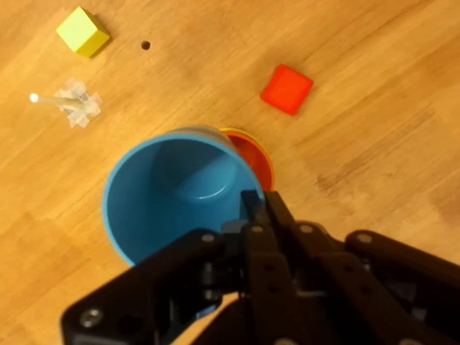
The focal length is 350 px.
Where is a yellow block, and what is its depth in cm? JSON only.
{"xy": [82, 32], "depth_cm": 34.1}
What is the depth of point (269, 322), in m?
0.07
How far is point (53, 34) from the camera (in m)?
0.37
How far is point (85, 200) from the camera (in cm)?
42.1
